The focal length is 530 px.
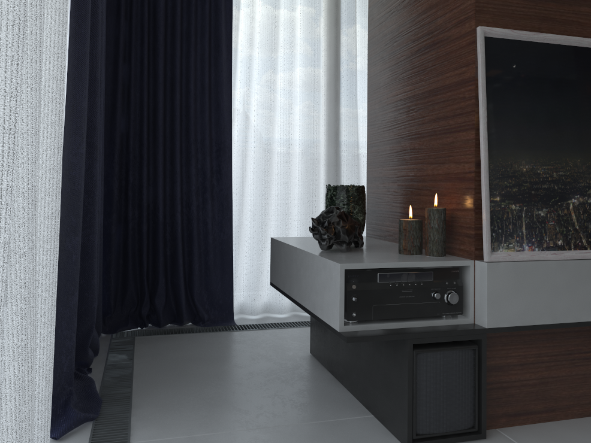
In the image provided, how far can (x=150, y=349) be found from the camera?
2372mm

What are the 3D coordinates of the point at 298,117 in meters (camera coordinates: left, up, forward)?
(-0.02, 0.60, 3.02)

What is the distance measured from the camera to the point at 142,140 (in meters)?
2.62

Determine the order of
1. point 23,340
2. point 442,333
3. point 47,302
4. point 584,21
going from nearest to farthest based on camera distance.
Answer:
point 23,340
point 47,302
point 442,333
point 584,21

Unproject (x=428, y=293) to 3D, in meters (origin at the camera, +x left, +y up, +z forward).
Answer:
(-0.39, -0.21, 1.57)

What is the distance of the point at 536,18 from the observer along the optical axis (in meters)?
1.61

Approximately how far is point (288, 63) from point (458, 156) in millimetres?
1556

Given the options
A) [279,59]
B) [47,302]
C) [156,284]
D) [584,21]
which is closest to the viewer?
[47,302]

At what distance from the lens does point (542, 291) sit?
1605 mm

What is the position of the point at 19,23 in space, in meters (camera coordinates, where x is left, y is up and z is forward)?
(0.42, 0.30, 0.77)

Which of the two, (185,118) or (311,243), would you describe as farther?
(185,118)

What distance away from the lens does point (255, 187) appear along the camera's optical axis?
9.69 ft

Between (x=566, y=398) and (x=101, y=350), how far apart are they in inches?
70.7

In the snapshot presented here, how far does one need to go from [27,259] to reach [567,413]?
162 cm

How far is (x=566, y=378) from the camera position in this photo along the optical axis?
1714 mm

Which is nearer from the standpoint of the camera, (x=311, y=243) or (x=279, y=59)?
(x=311, y=243)

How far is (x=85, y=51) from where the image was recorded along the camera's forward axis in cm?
165

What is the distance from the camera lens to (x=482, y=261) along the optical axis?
1.58 meters

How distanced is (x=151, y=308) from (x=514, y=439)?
1.82m

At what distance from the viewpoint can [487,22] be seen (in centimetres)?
157

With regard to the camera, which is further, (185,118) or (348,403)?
(185,118)

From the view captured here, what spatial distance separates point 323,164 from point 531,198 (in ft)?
5.20

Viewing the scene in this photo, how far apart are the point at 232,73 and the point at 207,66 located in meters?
0.15
